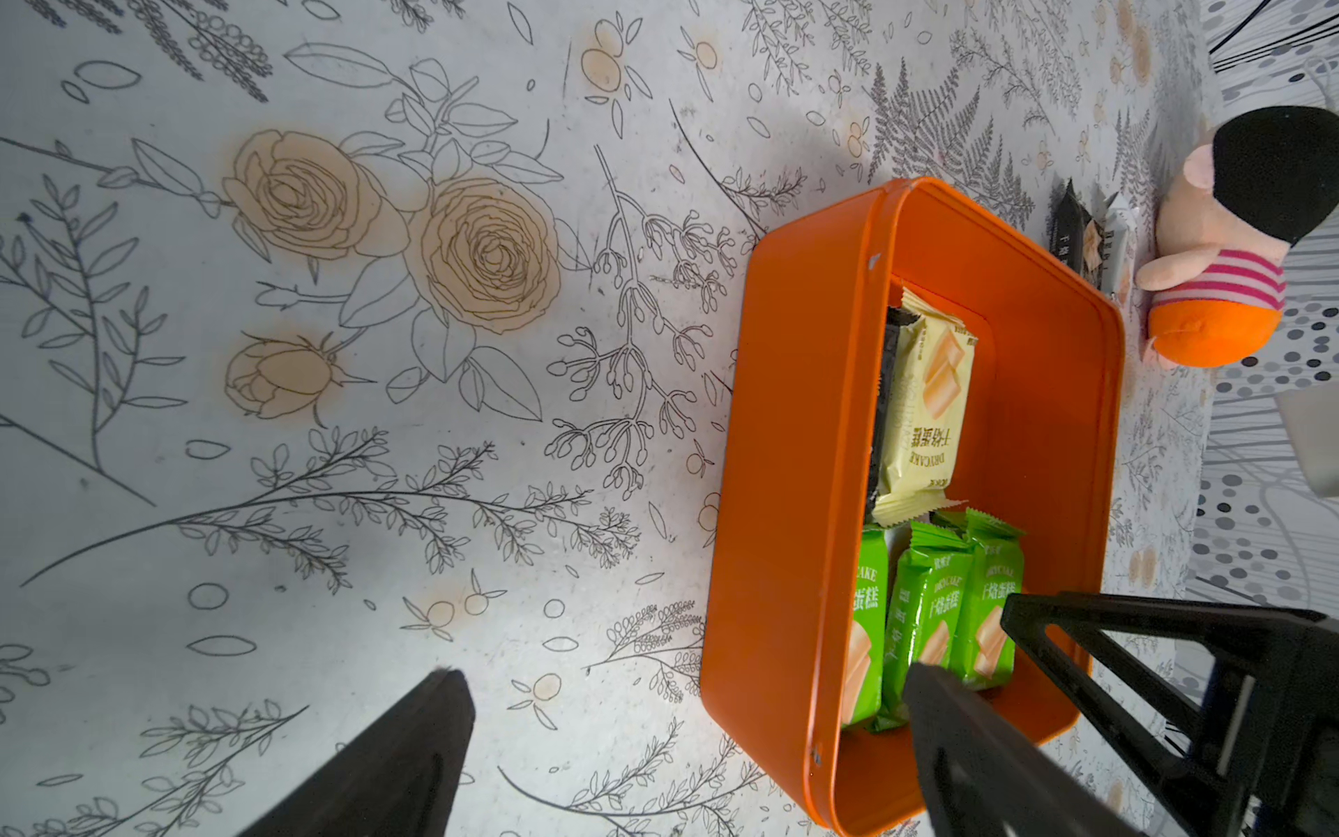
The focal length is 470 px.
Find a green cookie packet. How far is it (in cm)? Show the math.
Pixel: (983, 646)
Edge pixels: (979, 511), (993, 686)
Size in pixels = √((993 - 979)² + (686 - 511)²) = 176 px
Actual size ≈ 8.0 cm
Depth = focal length · actual size / size in pixels = 470 · 8.0 / 176 = 21.4 cm
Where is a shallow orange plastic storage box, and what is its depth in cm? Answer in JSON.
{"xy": [834, 266], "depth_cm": 14.3}
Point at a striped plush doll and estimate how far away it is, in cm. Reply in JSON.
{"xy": [1206, 283], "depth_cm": 36.8}
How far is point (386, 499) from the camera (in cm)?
12.2
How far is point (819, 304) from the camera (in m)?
0.15
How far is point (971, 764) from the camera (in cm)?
7.4
